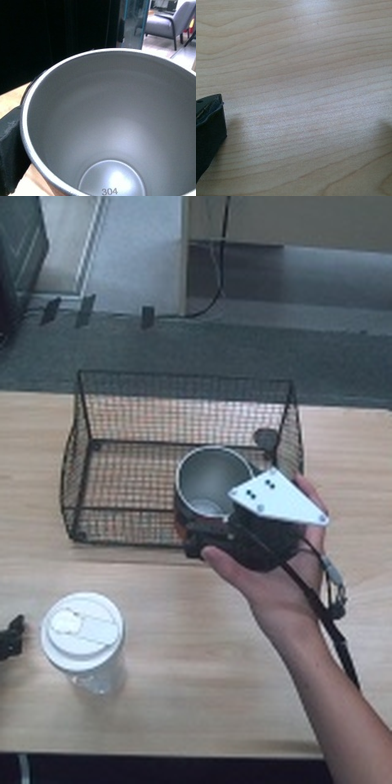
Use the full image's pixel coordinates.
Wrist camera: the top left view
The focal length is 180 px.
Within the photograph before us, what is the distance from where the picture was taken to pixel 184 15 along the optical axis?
309.2cm

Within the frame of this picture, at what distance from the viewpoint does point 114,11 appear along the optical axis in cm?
129.9

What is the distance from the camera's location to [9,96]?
51.4cm

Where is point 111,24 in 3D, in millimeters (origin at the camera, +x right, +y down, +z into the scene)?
(104, -556, 1345)

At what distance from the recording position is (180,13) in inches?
120.23

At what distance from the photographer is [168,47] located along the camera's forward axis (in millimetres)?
3140

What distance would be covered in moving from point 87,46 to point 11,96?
105.9 centimetres

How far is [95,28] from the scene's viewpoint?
4.463 feet

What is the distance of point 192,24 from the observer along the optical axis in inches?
141.01

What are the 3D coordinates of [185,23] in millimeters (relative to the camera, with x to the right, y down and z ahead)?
(1640, -1395, 3235)

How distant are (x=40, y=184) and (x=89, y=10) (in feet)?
4.25

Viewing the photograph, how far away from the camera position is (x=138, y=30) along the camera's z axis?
1.86 metres

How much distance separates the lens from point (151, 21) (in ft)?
10.44

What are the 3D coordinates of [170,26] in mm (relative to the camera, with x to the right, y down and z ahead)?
(1270, -1254, 3057)
